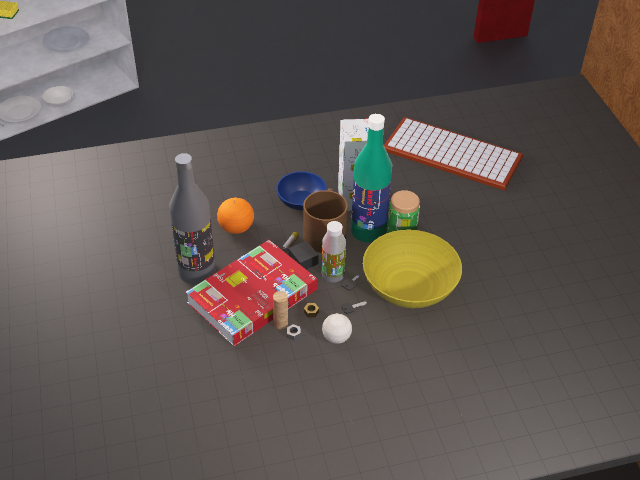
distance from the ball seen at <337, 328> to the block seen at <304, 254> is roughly 0.22 meters
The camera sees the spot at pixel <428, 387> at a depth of 1.67 meters.
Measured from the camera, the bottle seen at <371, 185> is 1.81 meters away.
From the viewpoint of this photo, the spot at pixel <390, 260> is 1.87 meters away.
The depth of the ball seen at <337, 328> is 1.70 meters.
